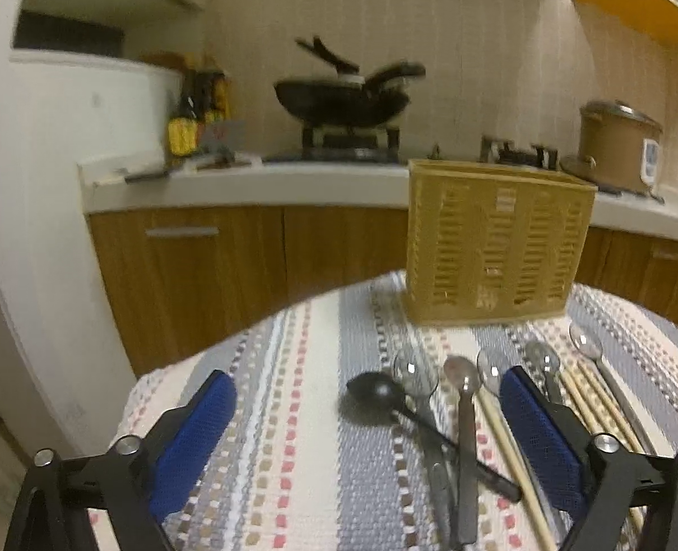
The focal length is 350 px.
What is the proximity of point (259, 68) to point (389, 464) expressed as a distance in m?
1.103

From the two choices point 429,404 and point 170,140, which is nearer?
point 429,404

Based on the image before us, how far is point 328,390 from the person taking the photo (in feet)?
0.820

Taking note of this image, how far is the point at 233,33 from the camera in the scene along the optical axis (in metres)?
0.876

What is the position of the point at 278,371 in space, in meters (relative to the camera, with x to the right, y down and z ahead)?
(-0.050, 0.077, 0.270)

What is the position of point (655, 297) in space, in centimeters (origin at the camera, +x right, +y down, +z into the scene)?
(73.1, 4.9, 55.0)

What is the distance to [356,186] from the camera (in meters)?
0.485

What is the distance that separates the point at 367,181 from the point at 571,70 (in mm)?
1020

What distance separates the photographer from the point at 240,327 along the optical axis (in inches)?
24.20

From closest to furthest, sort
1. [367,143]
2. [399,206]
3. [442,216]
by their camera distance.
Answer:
[442,216] < [399,206] < [367,143]

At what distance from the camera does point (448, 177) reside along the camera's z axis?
0.849 ft

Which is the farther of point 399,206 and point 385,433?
point 399,206

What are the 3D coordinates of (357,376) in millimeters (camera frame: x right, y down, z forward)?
(12, 70, 232)

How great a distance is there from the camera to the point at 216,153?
0.492 metres

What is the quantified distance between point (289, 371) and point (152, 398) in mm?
119

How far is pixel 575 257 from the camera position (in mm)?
294

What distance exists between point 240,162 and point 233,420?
1.441 ft

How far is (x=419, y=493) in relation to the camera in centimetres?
16.6

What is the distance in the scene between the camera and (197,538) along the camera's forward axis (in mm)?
137

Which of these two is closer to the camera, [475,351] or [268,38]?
[475,351]

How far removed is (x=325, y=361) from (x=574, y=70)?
127.0 centimetres

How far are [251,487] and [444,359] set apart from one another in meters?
0.184

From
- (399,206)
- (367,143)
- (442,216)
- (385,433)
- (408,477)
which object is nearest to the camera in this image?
(408,477)
